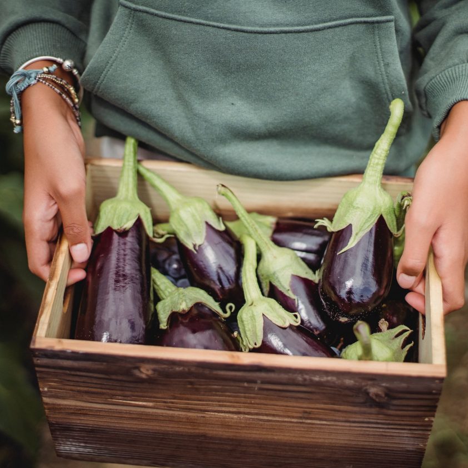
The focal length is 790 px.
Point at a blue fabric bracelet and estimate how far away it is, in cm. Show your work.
Position in the image: (19, 87)
Opposite edges: (14, 131), (30, 69)
Size in the image = √((30 − 14)² + (131 − 69)²) = 64 px
True size ≈ 6.6 cm
Depth = focal length × true size / size in the image = 790 × 6.6 / 64 = 81.5 cm
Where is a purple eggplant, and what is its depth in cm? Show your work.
Position in the image: (361, 239)
Opposite edges: (343, 321), (393, 101)
Size in the image = √((393 − 343)² + (321 − 101)²) = 226 px
True size ≈ 21.2 cm
Depth = focal length × true size / size in the image = 790 × 21.2 / 226 = 74.1 cm
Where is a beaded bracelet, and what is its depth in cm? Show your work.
Position in the image: (45, 79)
Opposite edges: (7, 93), (74, 89)
Size in the image = √((74 − 7)² + (93 − 89)²) = 67 px
True size ≈ 6.9 cm
Depth = focal length × true size / size in the image = 790 × 6.9 / 67 = 81.4 cm
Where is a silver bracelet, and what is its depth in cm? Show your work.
Position in the image: (63, 66)
Opposite edges: (32, 58), (79, 77)
Size in the image = √((79 − 32)² + (77 − 58)²) = 51 px
True size ≈ 5.4 cm
Depth = focal length × true size / size in the image = 790 × 5.4 / 51 = 83.6 cm
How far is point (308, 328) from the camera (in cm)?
74.8
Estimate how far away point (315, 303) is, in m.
0.759
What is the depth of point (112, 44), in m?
0.787
